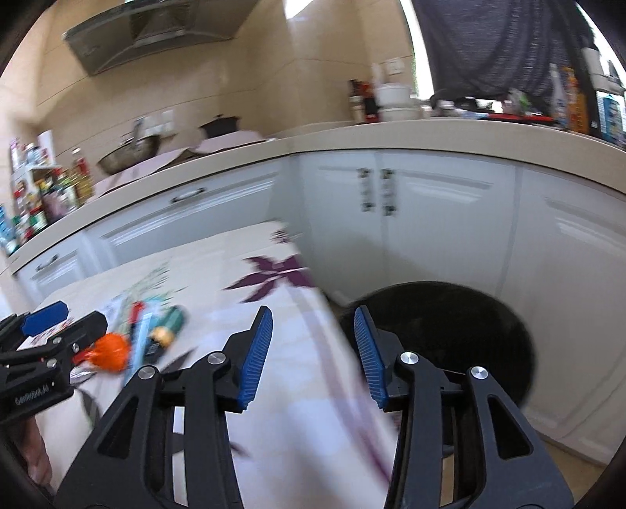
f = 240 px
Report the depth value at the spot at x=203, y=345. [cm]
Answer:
20.5 centimetres.
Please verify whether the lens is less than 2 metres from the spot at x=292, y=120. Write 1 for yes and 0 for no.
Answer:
1
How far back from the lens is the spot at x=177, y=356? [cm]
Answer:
19.3 centimetres.
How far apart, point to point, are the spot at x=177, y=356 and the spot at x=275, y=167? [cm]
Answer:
74.7 centimetres.
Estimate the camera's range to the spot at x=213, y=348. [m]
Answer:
0.201 metres.
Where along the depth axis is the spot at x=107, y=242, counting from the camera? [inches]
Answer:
22.1 inches.
